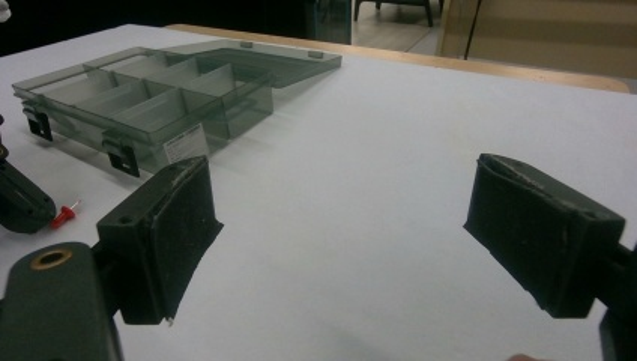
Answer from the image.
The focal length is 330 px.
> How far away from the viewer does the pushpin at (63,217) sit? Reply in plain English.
The distance from the camera to the pushpin at (63,217) is 8.3 inches.
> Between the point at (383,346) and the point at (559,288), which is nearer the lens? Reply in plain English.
Between the point at (559,288) and the point at (383,346), the one more in the foreground is the point at (559,288).
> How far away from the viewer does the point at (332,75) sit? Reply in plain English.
Relative to the camera, the point at (332,75) sits at a depth of 15.4 inches.
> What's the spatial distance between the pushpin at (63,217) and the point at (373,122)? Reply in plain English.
Taking depth into account, the pushpin at (63,217) and the point at (373,122) are 9.6 inches apart.
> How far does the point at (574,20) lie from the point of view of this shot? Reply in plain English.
In camera coordinates, the point at (574,20) has a depth of 46.6 inches.
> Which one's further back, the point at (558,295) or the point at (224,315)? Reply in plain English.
Between the point at (558,295) and the point at (224,315), the greater distance from the camera belongs to the point at (224,315).
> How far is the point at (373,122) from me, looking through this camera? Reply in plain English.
In camera coordinates, the point at (373,122) has a depth of 11.7 inches.
